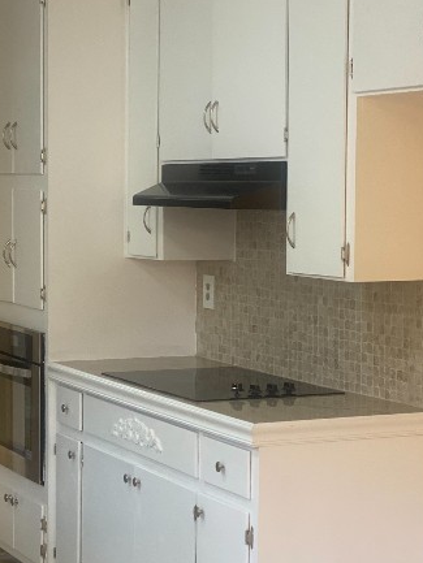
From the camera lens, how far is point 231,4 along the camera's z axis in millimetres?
4246

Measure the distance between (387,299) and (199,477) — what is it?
80cm

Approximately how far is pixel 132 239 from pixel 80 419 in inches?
29.0

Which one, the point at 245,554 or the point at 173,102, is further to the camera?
the point at 173,102

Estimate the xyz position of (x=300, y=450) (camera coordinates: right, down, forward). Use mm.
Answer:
(250, 478, 3614)

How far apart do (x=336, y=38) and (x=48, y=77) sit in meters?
1.53

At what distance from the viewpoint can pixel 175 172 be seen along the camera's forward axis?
15.2ft

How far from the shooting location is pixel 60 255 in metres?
4.93

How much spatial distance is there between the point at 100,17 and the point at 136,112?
0.39m

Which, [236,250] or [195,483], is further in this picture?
[236,250]

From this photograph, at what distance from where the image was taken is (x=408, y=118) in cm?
370

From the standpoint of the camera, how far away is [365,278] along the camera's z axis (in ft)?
12.1

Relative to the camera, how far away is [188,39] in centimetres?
452

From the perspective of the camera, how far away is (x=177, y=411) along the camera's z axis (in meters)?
4.00

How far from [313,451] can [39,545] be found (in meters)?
1.77

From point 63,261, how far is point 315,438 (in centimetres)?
166

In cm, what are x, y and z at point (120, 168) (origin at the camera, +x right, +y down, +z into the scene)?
(-36, -44, 502)

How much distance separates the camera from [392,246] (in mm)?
3704

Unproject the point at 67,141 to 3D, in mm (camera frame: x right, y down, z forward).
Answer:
(-555, -540, 4923)

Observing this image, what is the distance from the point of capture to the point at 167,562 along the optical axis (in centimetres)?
407
